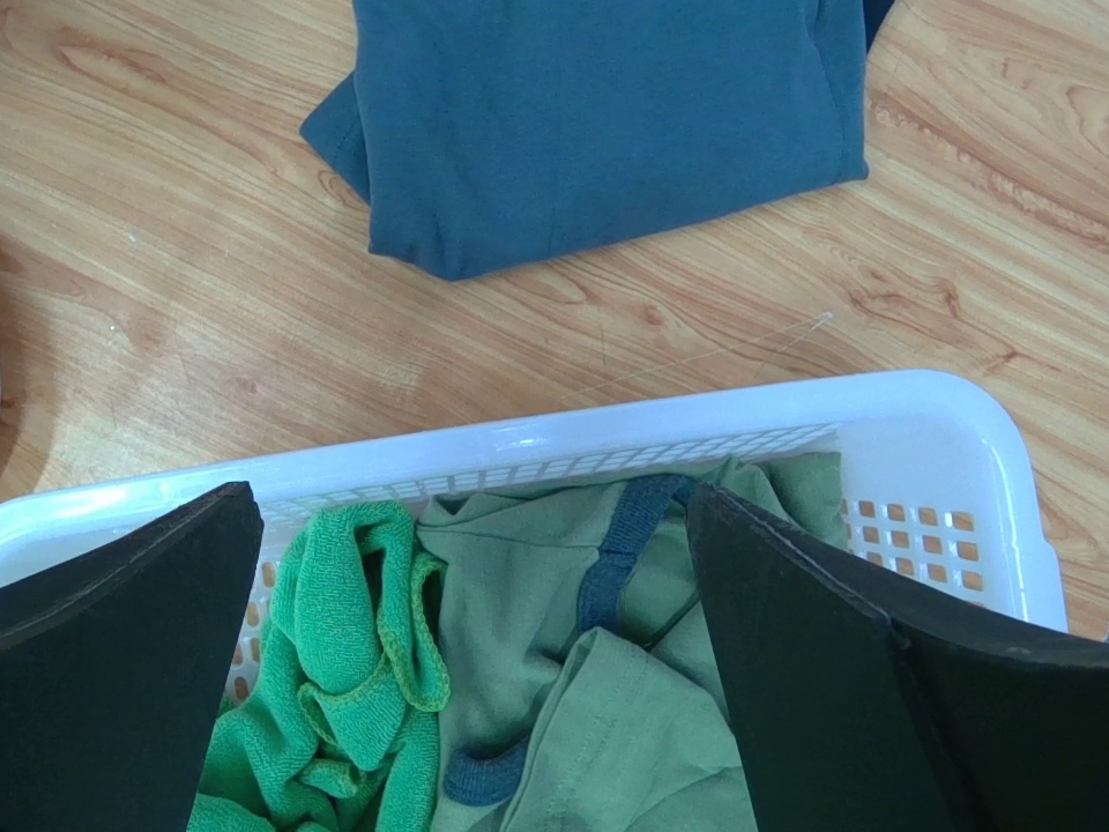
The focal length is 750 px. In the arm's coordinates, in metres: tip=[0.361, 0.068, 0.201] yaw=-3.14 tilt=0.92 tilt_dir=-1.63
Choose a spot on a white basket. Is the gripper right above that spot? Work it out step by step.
White basket: pixel (924, 435)
Spot straight below the gripper: (454, 477)
Gap right in the image ≈ 0.157 m
Gap up in the image ≈ 0.013 m
Image right, in the arm's axes = (cos(yaw), sin(yaw)) = (cos(-3.14), sin(-3.14)) = (-1.000, -0.002)
Image up, in the arm's axes = (-sin(yaw), cos(yaw)) = (0.002, -1.000)
Move = gap right · image right + gap up · image up = 0.157 · (-1.000, -0.002) + 0.013 · (0.002, -1.000) = (-0.157, -0.013) m
Target = tip + move = (0.361, 0.068) + (-0.157, -0.013) = (0.204, 0.055) m
Length of the move = √((-0.157)² + (-0.013)²) = 0.158 m
Lined up (within 0.02 m)? 0.158 ≥ 0.02, so no
